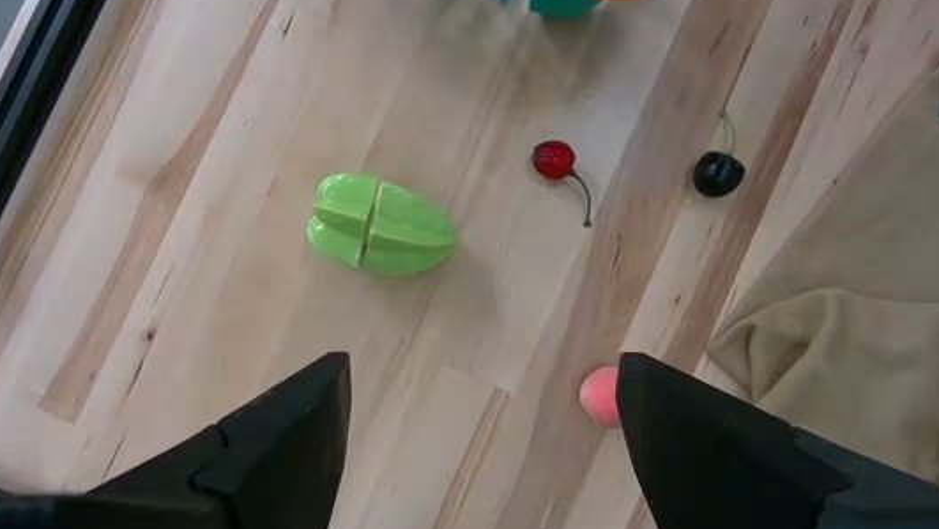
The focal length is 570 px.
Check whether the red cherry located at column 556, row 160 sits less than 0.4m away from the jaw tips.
yes
